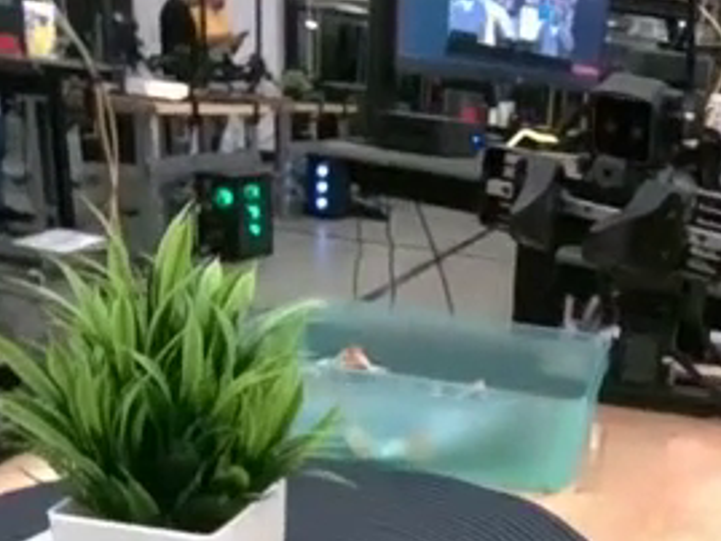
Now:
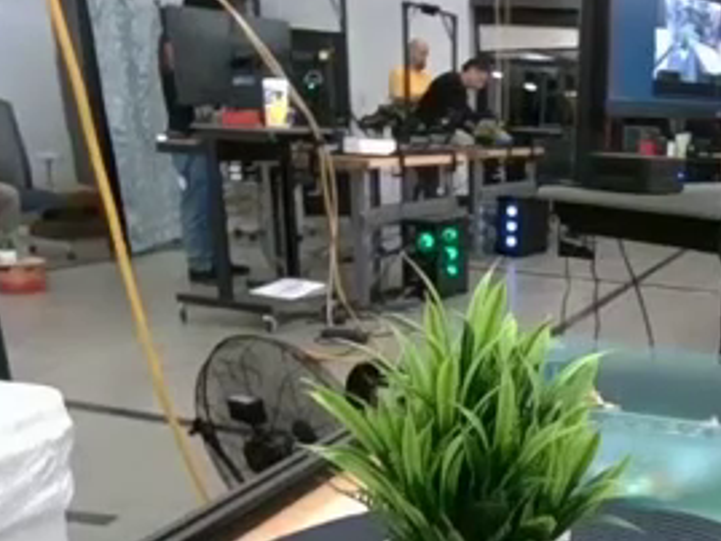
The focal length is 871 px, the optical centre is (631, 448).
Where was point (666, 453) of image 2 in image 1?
[423, 415]
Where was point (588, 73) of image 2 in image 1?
[379, 26]
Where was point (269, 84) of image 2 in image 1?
[31, 7]
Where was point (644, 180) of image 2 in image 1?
[435, 142]
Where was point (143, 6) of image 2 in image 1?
out of view
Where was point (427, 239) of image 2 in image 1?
[225, 195]
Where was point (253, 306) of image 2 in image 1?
[15, 258]
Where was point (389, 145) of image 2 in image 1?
[181, 90]
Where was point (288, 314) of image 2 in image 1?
[59, 269]
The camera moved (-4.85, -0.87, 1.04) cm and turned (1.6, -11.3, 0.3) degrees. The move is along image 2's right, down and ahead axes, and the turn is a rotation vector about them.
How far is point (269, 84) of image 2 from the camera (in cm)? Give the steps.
Match in image 1: (31, 7)
Lens distortion: too large to triangulate
Depth by eye ≈ 384.0 cm
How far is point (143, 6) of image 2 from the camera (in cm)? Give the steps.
Match in image 1: out of view, so can't triangulate
Depth by eye ≈ 446.9 cm
